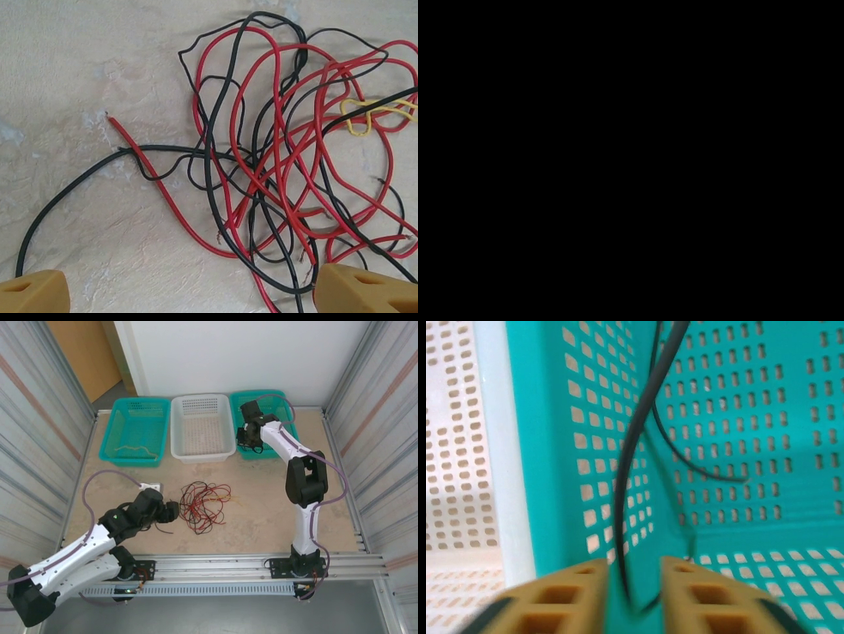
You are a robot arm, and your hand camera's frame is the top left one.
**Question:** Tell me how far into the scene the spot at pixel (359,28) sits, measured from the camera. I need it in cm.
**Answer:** around 29.0 centimeters

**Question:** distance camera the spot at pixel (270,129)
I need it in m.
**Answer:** around 0.235 meters

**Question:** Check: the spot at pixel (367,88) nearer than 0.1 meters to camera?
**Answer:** no

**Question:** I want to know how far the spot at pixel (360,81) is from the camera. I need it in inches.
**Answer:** around 11.0 inches

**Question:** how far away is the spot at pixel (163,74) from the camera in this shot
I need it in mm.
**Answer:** around 220 millimeters

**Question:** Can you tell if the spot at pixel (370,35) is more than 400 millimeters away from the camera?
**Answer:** no

